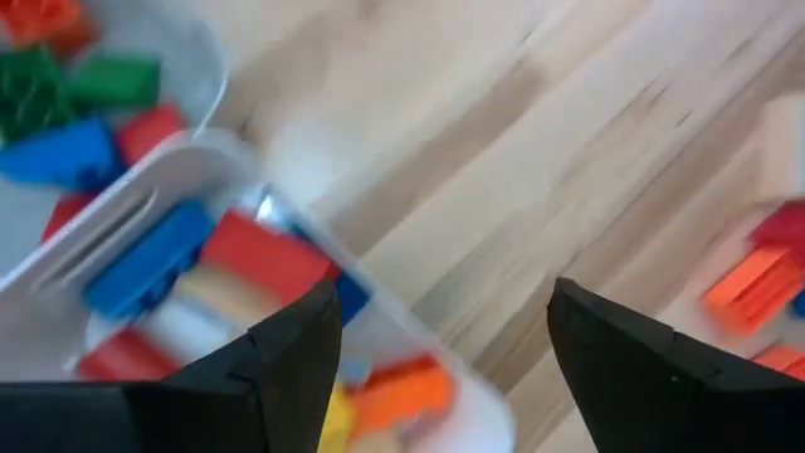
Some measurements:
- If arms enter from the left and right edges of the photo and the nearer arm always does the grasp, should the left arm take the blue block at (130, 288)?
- Yes.
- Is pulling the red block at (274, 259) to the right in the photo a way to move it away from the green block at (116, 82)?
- Yes.
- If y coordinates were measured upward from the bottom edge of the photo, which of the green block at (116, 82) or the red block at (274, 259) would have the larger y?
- The green block.
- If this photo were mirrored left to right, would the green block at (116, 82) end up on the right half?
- Yes.
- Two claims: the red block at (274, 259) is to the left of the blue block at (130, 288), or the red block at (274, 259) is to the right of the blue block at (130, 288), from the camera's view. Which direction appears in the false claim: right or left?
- Left.
